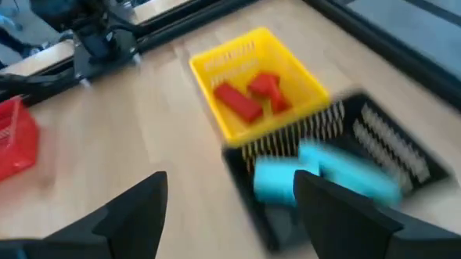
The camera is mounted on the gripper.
Which way is the black basket at (398, 156) from the gripper, left or right?
a. right
b. left

a

If we only count the gripper's forward direction, how far is the black basket at (398, 156) from the fingertips?
a. 113mm
b. 246mm

a

